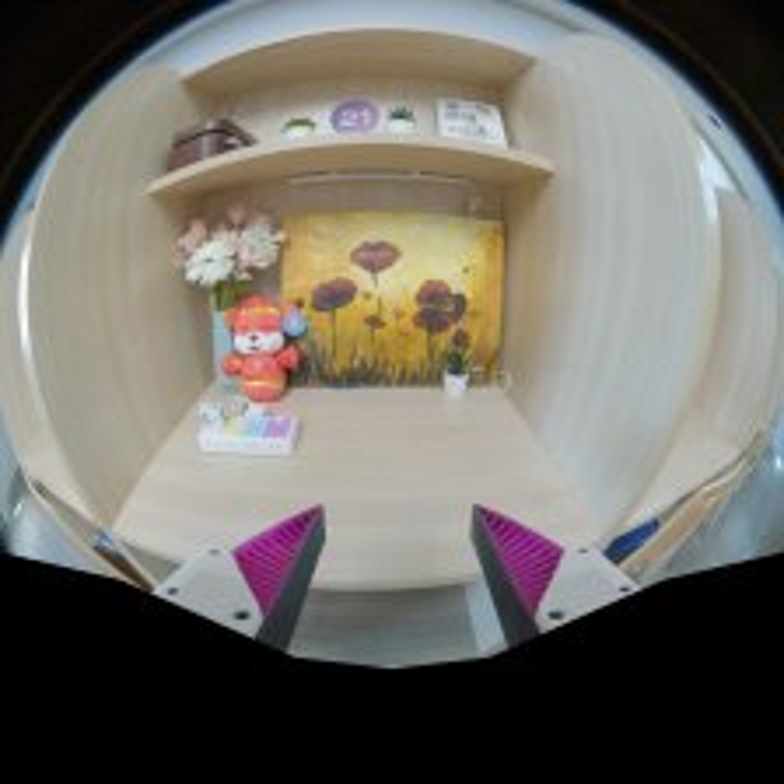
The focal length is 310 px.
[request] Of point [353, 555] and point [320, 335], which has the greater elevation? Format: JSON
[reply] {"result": "point [320, 335]"}
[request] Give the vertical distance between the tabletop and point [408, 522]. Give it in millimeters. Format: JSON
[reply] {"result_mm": 0}
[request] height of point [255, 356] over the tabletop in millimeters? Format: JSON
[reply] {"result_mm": 107}
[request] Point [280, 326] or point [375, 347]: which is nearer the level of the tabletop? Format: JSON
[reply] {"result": "point [375, 347]"}
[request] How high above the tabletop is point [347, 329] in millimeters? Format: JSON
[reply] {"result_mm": 136}
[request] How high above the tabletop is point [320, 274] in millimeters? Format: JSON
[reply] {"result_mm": 259}
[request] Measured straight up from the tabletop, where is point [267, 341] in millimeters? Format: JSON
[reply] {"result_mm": 140}
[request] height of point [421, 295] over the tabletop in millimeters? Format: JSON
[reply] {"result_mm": 210}
